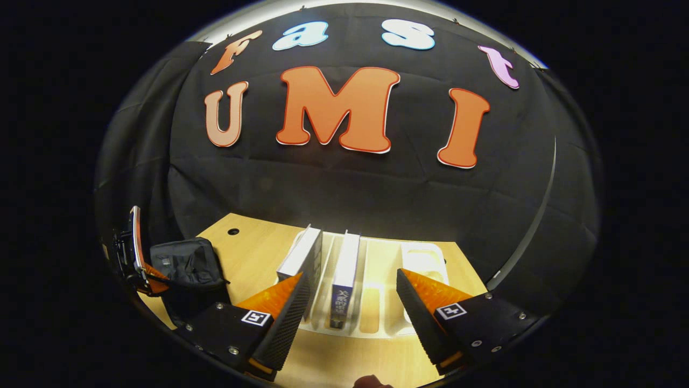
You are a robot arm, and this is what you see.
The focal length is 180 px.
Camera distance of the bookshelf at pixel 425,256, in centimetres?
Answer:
That's 33.7 cm.
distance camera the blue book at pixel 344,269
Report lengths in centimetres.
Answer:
Roughly 23.2 cm.
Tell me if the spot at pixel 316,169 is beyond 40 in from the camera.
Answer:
no
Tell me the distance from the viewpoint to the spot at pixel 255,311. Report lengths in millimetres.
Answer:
Approximately 69 mm.
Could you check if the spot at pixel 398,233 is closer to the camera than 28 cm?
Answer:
no
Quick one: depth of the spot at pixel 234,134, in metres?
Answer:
The camera is 0.532 m from the spot at pixel 234,134.
